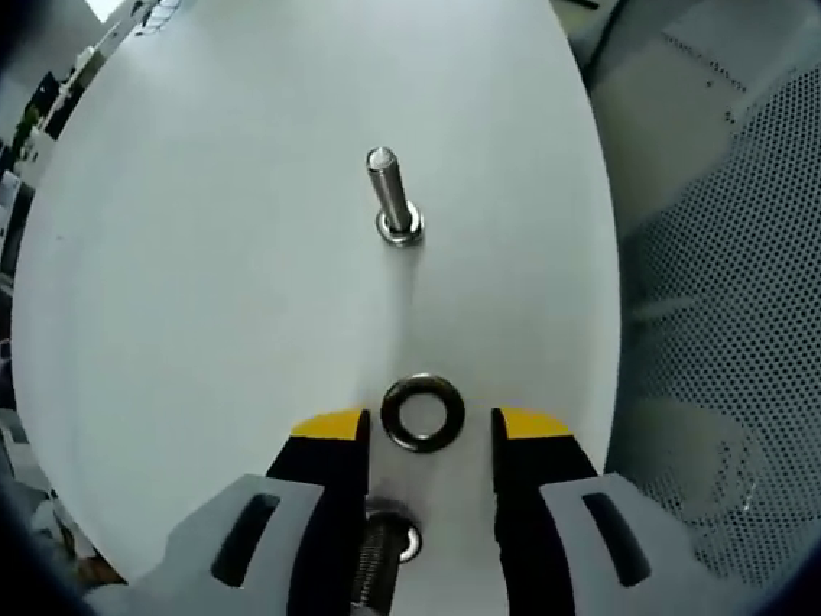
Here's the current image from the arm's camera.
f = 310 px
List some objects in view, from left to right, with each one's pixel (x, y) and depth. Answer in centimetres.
silver metal bolt: [398, 220], 12.4 cm
metal ring: [414, 234], 13.8 cm
metal ring: [447, 394], 12.8 cm

